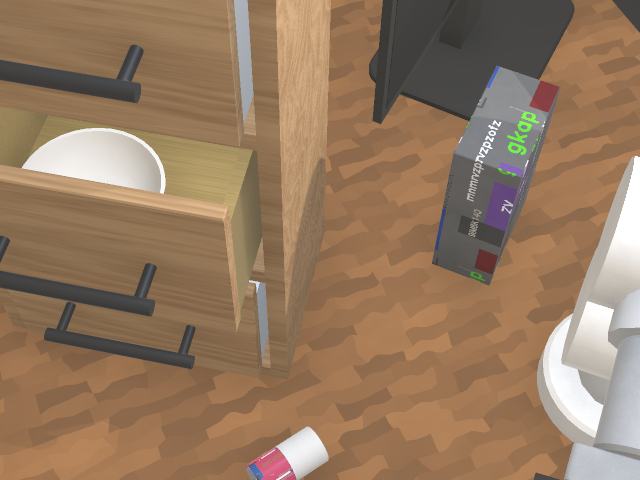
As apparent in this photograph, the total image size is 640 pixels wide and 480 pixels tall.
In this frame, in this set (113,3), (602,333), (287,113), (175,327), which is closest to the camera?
(113,3)

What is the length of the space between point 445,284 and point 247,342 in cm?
22.0

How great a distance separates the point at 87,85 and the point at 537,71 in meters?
0.660

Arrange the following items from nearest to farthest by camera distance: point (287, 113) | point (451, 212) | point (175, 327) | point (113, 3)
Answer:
point (113, 3)
point (287, 113)
point (175, 327)
point (451, 212)

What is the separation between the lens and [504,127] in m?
0.832

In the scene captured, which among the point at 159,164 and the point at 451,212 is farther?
the point at 451,212

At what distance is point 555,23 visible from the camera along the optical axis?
112.2cm

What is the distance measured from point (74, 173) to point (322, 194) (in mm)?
225

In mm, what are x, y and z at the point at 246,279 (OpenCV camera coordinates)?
(-53, 28, 729)

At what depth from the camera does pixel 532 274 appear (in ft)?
3.127

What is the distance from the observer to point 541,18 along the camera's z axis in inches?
44.34

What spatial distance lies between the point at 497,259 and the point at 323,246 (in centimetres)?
16.6

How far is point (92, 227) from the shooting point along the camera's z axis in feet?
2.093

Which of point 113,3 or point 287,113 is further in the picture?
point 287,113

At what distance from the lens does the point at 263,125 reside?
0.604m

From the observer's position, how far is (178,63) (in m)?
0.556

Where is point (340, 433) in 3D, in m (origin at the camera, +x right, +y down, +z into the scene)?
(0.017, 0.165, 0.863)

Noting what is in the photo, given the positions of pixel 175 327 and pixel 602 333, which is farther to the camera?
pixel 175 327

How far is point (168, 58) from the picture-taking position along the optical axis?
1.819 ft

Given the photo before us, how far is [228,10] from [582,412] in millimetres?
491

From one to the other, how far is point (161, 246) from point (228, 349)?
0.217 meters

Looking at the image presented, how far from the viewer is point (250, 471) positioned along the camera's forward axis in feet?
2.669

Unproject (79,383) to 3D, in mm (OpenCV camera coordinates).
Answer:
(-210, 126, 885)
